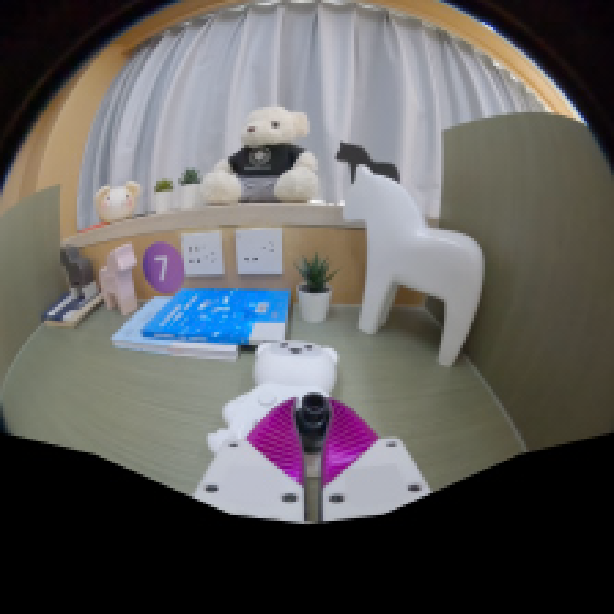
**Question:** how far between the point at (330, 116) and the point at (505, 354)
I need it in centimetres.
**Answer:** 85.6cm

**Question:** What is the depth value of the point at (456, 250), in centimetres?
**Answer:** 24.9cm

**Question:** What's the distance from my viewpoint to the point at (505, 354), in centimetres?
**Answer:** 22.4cm

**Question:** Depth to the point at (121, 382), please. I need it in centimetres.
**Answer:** 24.1cm

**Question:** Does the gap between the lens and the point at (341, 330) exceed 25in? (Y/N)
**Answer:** N

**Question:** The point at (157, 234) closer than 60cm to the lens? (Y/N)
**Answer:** Y

